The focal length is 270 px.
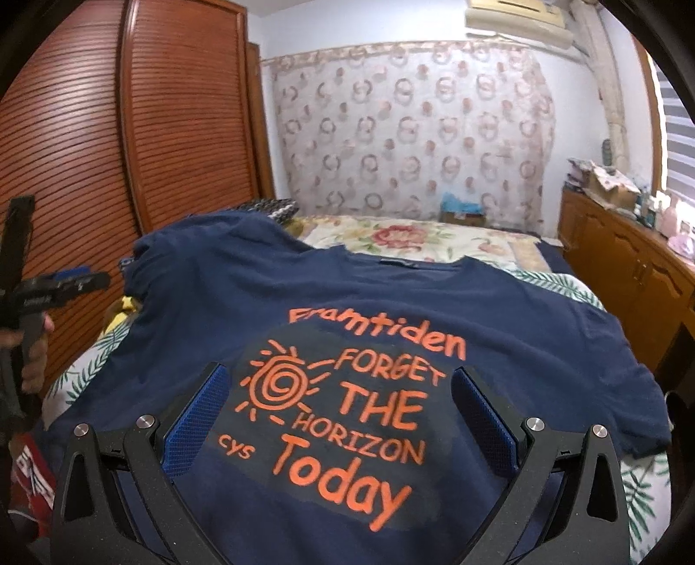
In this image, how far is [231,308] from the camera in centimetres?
28.7

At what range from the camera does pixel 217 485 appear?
0.128 meters

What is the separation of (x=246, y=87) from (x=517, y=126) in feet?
5.958

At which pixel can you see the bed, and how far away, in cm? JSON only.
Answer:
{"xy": [413, 237], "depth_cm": 122.9}

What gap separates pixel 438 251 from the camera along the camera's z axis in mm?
1078

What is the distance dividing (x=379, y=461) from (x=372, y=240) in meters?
1.156

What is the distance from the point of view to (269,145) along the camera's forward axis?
6.824ft

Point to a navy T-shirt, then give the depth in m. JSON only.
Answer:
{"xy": [391, 299], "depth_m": 0.294}

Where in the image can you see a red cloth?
[32,478]

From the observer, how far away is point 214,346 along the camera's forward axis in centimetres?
24.1

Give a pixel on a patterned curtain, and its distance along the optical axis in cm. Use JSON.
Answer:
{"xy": [413, 130], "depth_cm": 170.9}

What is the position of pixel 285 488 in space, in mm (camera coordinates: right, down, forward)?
(-33, 122, 129)

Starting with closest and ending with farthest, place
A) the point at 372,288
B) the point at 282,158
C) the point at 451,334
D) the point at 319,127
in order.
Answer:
the point at 451,334, the point at 372,288, the point at 319,127, the point at 282,158

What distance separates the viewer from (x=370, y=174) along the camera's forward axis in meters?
1.995

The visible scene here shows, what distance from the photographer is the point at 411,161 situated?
1.837 meters

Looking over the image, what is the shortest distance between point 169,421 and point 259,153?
1.482m

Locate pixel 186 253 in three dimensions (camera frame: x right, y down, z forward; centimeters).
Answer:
(-18.9, -4.4, 29.1)

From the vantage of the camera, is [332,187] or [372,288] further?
[332,187]

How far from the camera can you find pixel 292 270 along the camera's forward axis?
1.192 feet

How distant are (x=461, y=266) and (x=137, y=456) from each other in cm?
39.1

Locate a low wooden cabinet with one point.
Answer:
[626,260]

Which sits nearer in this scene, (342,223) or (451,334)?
(451,334)
